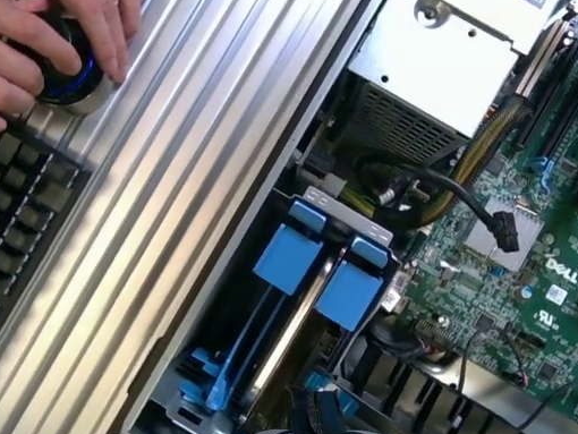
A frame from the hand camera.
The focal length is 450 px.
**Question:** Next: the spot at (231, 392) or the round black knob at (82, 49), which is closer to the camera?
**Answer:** The spot at (231, 392).

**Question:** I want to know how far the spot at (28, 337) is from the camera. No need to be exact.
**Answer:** 14 inches.

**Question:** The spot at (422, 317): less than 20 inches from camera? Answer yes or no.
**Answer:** Yes.

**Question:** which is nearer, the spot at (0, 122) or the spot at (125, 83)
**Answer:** The spot at (0, 122).

